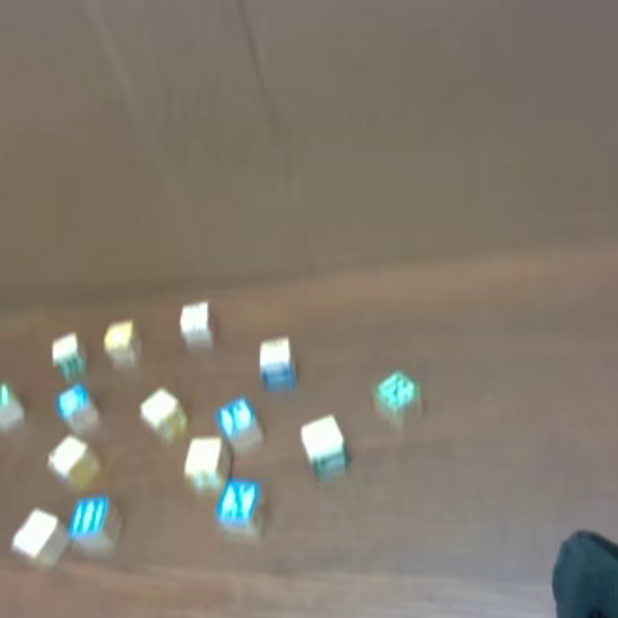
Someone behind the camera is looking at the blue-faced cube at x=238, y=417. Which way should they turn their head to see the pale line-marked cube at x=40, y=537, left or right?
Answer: Left.
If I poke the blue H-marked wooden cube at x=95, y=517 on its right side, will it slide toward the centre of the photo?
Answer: No.
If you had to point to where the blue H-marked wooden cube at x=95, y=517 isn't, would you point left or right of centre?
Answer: Right.
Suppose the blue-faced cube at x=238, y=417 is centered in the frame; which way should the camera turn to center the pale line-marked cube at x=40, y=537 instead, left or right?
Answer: Left.
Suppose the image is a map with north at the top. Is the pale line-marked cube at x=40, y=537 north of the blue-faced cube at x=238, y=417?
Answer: No.
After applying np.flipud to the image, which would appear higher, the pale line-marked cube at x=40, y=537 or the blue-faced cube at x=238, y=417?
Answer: The pale line-marked cube.
